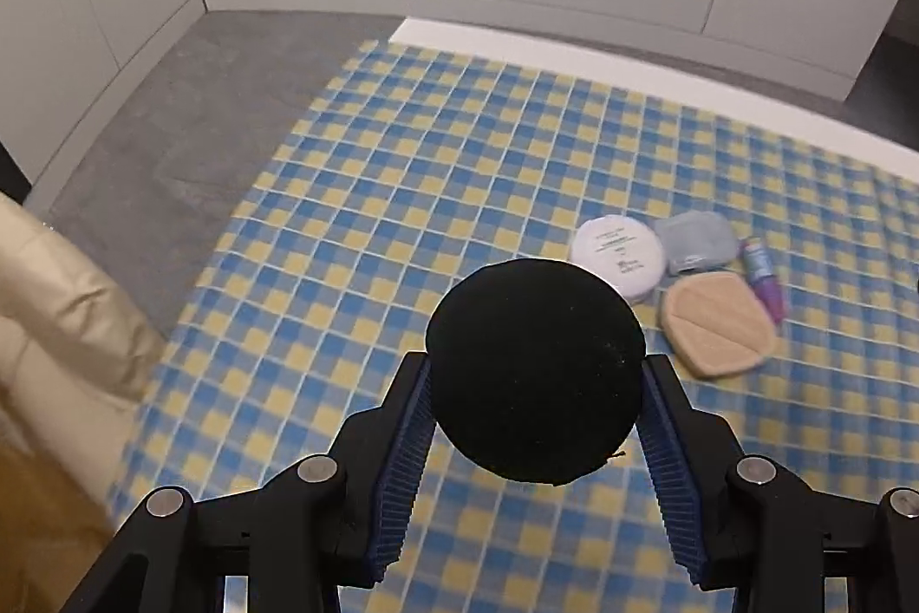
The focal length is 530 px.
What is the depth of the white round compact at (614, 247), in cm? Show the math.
Real size ≈ 5.7 cm
Endpoints: (582, 224), (661, 281)
Apparent size = √((661 - 582)² + (281 - 224)²) = 97 px
Distance = focal length · real size / apparent size = 530 · 5.7 / 97 = 31.1 cm
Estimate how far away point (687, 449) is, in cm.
8.2
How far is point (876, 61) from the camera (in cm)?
138.3
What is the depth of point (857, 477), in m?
0.24
